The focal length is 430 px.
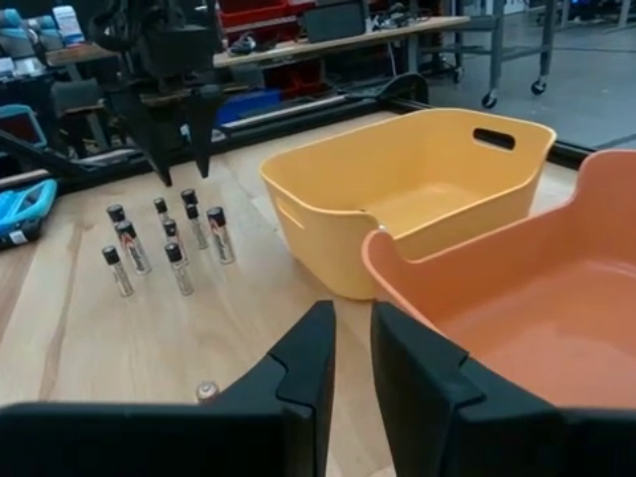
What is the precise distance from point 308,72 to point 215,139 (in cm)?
298.1

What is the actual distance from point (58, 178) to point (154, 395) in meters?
0.47

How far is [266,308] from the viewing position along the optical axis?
31.0 cm

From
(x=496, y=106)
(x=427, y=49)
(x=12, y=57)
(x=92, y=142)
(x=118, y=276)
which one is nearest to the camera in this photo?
(x=118, y=276)

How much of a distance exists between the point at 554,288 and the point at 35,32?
277.0 cm

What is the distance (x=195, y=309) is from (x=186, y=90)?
199 millimetres

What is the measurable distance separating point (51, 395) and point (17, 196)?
0.39 meters

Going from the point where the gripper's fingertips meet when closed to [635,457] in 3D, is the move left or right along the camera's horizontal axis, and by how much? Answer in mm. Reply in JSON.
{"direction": "right", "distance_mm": 17}

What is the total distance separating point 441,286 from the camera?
0.25m

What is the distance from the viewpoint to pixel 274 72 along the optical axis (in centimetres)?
329.4

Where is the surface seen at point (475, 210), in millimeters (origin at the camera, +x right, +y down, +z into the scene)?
(108, -20, 295)

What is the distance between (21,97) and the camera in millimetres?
2221

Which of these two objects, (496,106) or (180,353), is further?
(496,106)

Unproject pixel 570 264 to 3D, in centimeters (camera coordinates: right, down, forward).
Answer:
(17.0, 1.7, 28.9)

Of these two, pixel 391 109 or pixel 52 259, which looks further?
pixel 391 109

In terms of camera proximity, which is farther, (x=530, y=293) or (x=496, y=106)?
(x=496, y=106)

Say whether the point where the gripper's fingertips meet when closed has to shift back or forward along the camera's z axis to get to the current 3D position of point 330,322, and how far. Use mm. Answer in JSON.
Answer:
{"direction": "back", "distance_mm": 19}

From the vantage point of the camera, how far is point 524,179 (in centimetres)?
34.0

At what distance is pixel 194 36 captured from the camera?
1.052 feet

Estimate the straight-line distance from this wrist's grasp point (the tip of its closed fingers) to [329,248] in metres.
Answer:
0.17

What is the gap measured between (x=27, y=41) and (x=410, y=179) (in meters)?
2.57

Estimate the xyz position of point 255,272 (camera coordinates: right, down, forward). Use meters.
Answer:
(-0.052, 0.028, 0.356)

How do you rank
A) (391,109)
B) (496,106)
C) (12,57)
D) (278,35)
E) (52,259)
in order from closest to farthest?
(52,259)
(391,109)
(12,57)
(278,35)
(496,106)

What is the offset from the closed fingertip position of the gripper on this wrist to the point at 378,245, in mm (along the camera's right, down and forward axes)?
(22, -15, 114)

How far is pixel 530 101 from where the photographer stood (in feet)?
11.26

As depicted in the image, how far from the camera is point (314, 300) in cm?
31.0

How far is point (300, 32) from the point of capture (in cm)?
315.0
